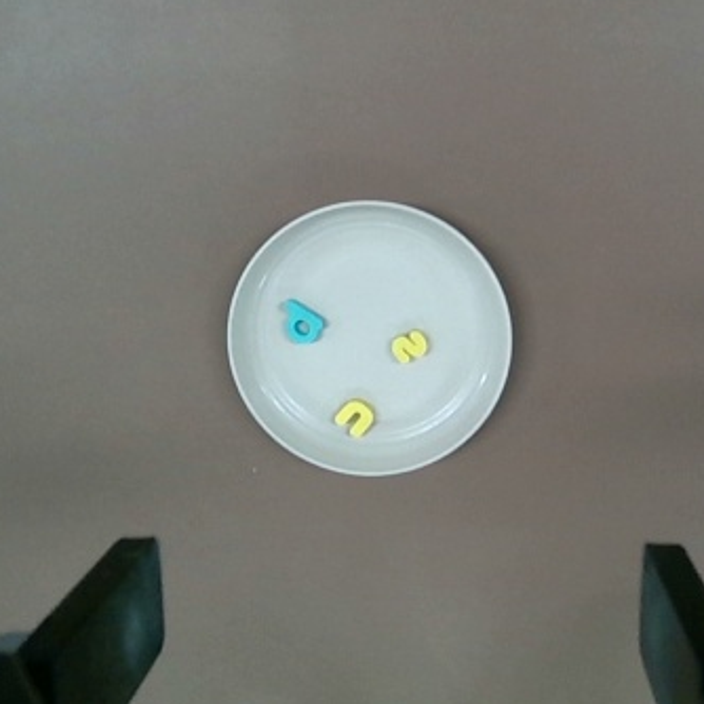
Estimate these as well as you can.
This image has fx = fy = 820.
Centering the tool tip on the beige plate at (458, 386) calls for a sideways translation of 12 millimetres right.
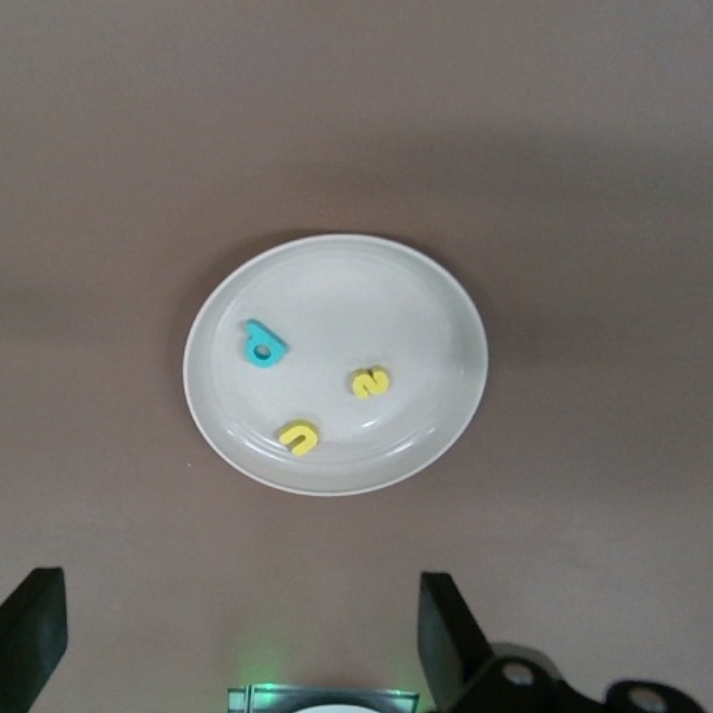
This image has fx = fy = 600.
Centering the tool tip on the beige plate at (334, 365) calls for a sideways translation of 45 millimetres right.
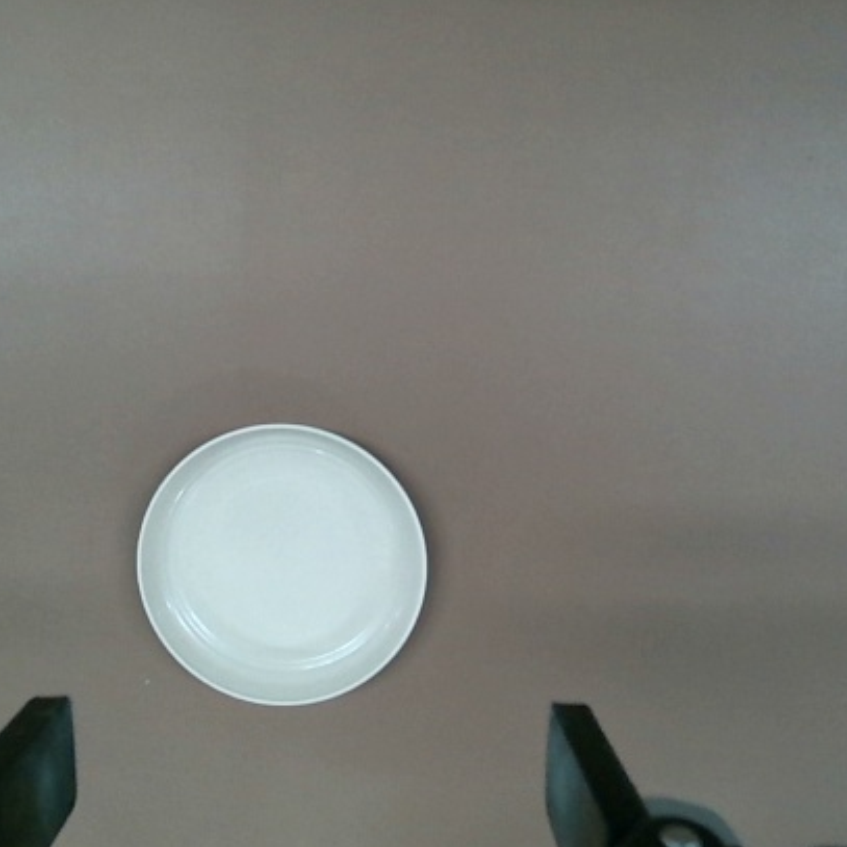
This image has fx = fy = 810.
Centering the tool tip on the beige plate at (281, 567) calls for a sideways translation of 48 millimetres left.
